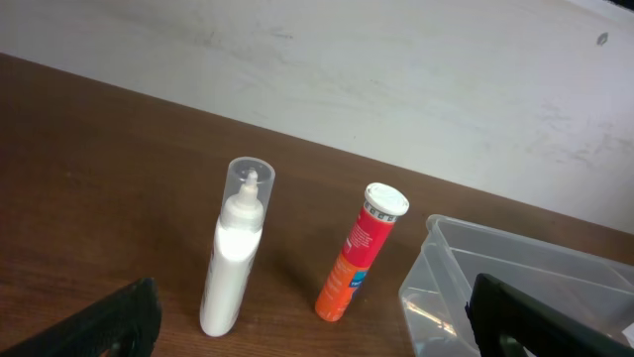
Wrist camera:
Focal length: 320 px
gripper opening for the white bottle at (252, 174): 26 millimeters
